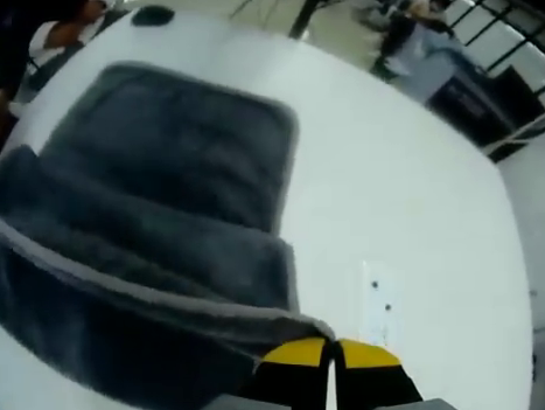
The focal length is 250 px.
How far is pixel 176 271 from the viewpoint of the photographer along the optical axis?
0.20m

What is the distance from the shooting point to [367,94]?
1.441ft

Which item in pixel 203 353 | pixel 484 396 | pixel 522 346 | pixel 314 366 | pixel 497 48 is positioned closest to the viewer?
pixel 314 366

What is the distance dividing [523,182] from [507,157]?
0.34 meters

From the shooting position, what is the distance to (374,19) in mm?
2934

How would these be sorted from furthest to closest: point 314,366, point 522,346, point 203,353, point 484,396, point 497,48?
1. point 497,48
2. point 522,346
3. point 484,396
4. point 203,353
5. point 314,366

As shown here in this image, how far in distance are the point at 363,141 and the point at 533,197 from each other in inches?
91.81

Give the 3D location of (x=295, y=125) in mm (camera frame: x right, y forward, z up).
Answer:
(29, 330, 110)

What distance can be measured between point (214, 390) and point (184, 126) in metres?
0.27

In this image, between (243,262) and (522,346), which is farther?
(522,346)

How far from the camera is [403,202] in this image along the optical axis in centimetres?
33.1

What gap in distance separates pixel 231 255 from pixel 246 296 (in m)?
0.04

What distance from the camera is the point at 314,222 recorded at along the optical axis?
0.891 feet

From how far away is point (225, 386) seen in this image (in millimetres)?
164

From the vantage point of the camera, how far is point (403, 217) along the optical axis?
1.041ft

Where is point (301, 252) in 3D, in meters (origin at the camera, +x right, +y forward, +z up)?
(0.030, 0.251, -0.049)

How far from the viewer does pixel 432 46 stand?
1473 millimetres

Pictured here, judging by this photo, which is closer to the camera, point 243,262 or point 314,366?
point 314,366

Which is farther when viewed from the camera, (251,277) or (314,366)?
(251,277)

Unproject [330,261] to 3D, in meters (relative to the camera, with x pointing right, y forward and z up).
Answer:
(0.062, 0.256, -0.060)

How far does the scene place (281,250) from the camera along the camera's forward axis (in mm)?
243

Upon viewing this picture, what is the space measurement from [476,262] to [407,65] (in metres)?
2.18

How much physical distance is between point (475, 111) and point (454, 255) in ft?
6.69
